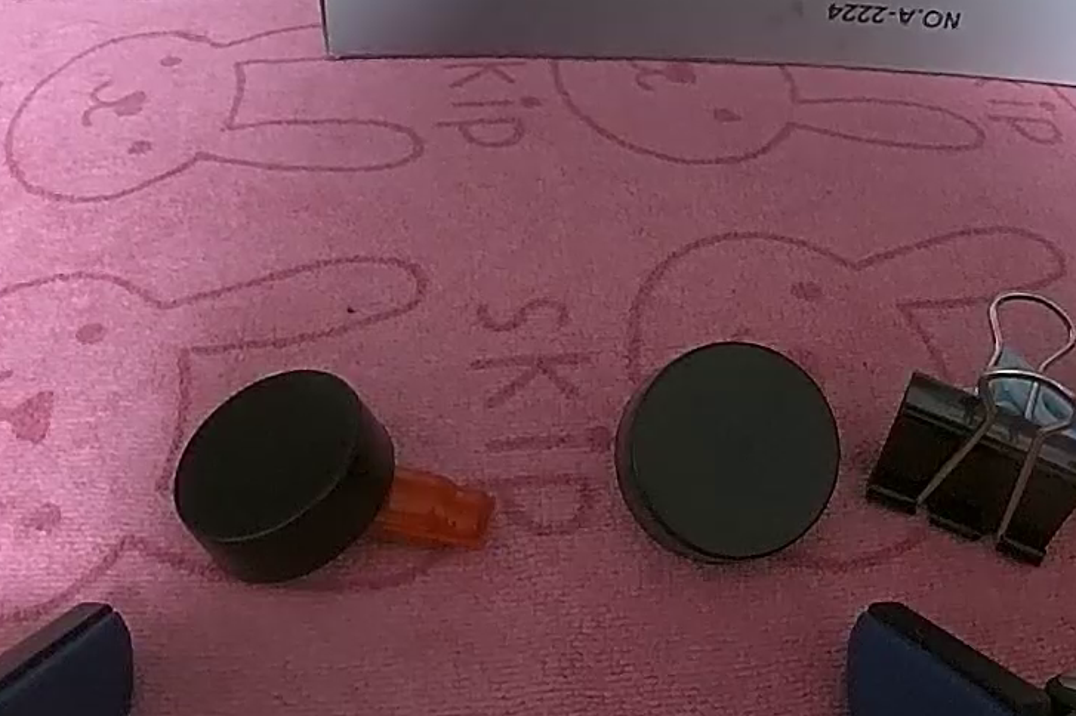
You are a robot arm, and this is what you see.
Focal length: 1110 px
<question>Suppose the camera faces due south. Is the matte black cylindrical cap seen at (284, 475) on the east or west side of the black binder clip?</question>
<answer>east</answer>
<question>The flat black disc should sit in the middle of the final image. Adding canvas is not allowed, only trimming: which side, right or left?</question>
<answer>left</answer>
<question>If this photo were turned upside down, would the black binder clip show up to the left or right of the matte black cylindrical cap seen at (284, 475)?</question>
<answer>left</answer>
